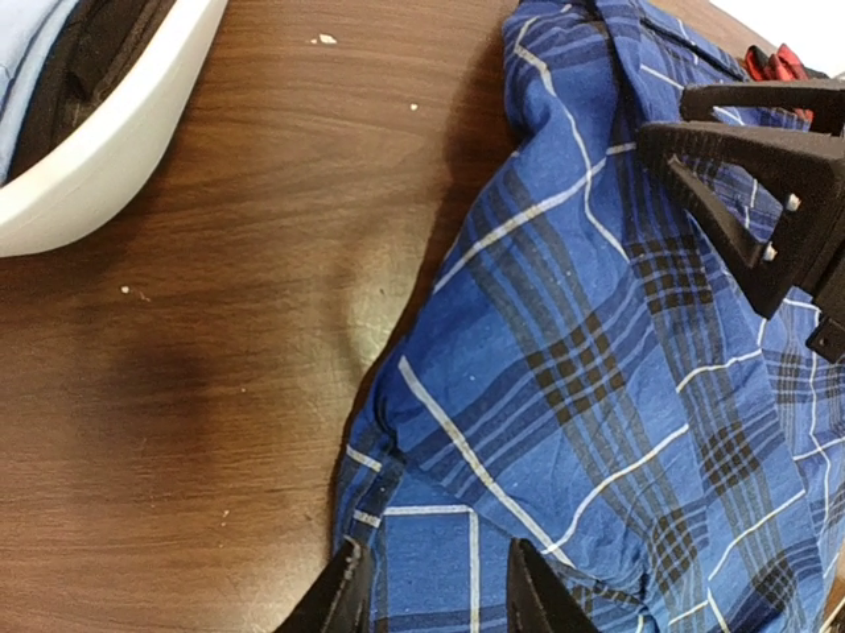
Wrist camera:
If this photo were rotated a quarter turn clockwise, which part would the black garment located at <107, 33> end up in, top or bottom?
top

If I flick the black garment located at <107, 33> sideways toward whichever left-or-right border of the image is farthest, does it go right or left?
right

